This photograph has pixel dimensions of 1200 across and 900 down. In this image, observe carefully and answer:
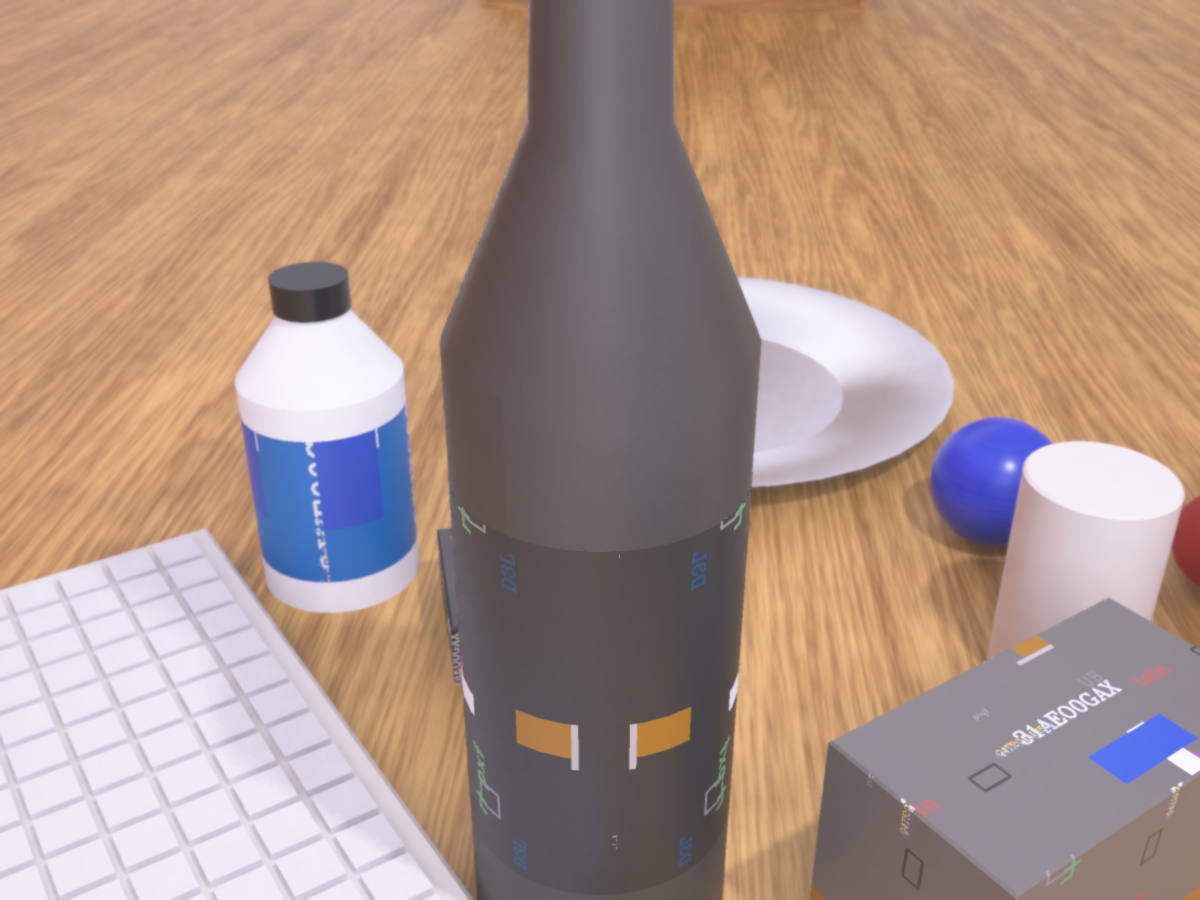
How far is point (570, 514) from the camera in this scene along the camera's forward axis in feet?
0.908

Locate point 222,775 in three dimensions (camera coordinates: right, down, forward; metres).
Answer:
(-0.124, 0.107, 0.410)

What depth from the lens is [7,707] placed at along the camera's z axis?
0.434 m

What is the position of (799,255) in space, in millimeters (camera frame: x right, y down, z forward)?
(140, -136, 875)

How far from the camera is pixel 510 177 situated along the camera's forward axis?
0.271m

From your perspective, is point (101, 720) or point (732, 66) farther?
point (732, 66)

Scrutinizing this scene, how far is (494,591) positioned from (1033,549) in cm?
22.5

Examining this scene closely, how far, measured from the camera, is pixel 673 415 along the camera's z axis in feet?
0.878

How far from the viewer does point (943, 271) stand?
0.848 metres

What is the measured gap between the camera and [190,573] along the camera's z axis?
50.5 cm

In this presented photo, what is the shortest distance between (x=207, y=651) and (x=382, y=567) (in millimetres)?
79

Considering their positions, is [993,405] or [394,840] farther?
[993,405]

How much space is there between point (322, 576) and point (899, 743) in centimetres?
25.8

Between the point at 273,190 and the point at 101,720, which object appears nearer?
the point at 101,720

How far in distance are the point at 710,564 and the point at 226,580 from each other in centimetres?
27.7

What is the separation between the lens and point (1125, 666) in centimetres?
35.8

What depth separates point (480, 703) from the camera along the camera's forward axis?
322 millimetres
